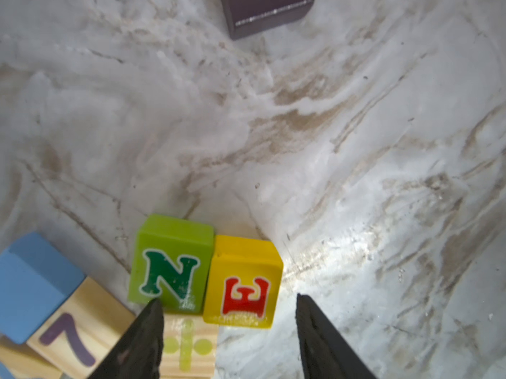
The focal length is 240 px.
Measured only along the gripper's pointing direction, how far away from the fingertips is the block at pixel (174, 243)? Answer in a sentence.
The approach-axis offset between the TCP and the block at pixel (174, 243) is 0.9 centimeters.
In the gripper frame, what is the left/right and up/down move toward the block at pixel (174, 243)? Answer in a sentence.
To face the block at pixel (174, 243) head-on, the hand should translate 2.2 centimeters to the left and 2.4 centimeters up.
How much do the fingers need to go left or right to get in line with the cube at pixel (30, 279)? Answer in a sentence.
The off-center distance of the cube at pixel (30, 279) from the gripper centerline is 7.8 centimeters to the left.
